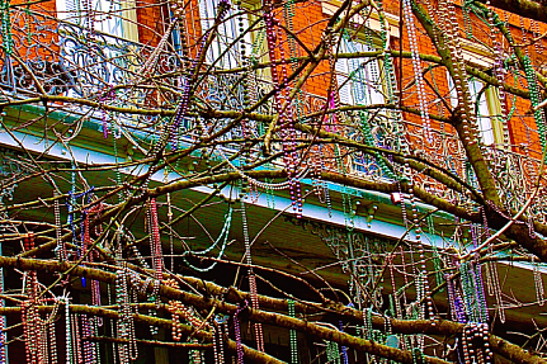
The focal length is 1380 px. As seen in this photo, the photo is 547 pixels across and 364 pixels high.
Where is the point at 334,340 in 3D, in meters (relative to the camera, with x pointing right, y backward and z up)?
(0.38, -8.86, -1.00)

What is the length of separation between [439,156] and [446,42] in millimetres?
4545

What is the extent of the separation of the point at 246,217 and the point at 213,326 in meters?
3.55

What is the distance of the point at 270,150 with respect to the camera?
9889 mm

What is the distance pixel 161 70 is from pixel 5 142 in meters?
1.34

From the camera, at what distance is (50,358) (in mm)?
11941

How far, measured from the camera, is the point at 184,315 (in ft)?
29.8

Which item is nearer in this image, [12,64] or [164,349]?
[12,64]

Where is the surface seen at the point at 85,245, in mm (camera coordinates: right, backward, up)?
(-1235, -9067, -417)

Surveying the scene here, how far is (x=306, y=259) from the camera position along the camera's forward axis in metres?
14.0

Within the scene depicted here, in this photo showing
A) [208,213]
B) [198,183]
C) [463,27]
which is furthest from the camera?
[463,27]

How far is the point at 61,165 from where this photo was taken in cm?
1078

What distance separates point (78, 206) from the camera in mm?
9619

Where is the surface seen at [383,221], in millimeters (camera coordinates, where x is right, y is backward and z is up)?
(1061, -13417, -376)

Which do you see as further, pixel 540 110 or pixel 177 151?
pixel 177 151

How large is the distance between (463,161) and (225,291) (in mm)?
5041

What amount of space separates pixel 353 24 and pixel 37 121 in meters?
3.71

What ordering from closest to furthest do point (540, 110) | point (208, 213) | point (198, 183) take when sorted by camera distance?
1. point (540, 110)
2. point (198, 183)
3. point (208, 213)

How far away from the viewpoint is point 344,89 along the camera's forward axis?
50.2 ft

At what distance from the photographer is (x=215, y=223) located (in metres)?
12.8

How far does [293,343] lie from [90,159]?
2995 mm

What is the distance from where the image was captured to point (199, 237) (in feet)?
42.6

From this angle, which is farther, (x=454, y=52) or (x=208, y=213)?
(x=208, y=213)
